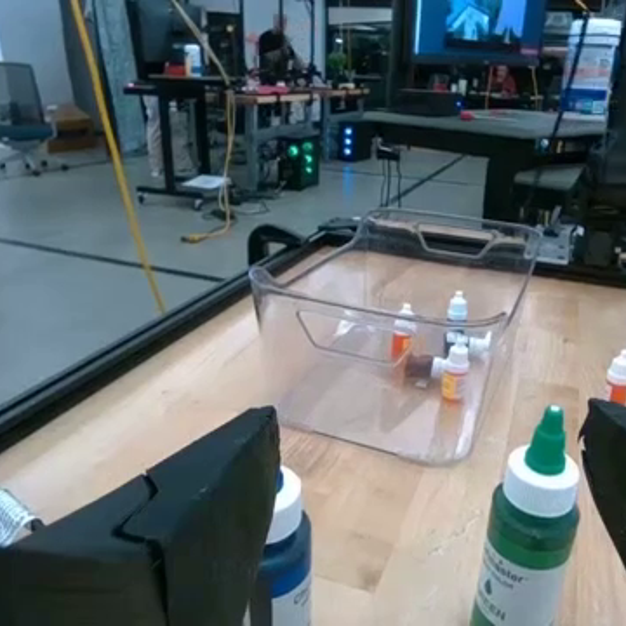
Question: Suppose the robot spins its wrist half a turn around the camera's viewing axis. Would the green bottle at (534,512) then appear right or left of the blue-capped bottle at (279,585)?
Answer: left

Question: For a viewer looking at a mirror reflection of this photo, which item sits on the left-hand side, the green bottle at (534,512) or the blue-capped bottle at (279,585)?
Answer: the green bottle

